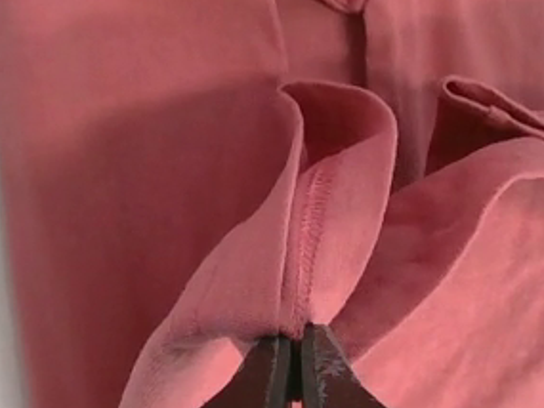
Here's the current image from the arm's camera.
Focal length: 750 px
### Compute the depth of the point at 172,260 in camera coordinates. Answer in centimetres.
23

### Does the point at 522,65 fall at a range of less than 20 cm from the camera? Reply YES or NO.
NO

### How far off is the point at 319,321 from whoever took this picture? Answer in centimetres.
14

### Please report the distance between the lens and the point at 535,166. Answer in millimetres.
203

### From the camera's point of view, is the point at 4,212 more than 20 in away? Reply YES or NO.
NO

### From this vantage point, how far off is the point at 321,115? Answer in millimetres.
232

